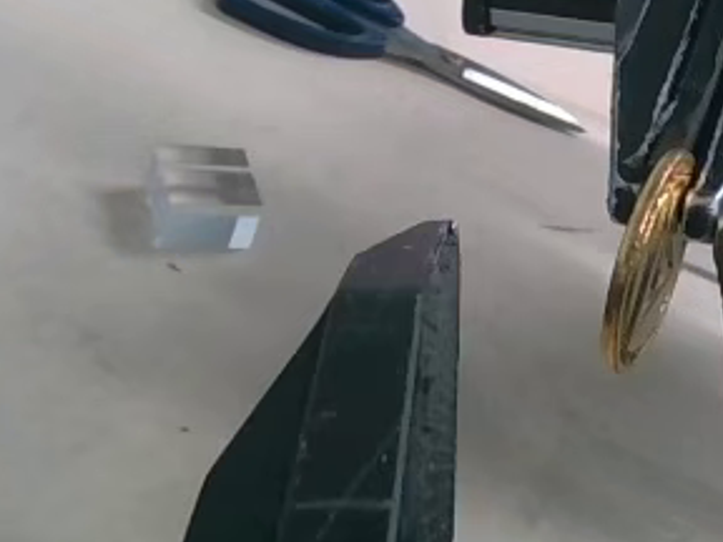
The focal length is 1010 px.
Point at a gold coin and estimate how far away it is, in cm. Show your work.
Position in the image: (643, 274)
Opposite edges: (619, 369), (679, 151)
Size in the image = √((679 − 619)² + (369 − 151)²) = 226 px
Real size ≈ 2.4 cm
Depth = focal length × real size / size in the image = 1010 × 2.4 / 226 = 10.7 cm
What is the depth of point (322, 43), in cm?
43.2
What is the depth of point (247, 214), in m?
0.308
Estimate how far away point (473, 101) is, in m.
0.453
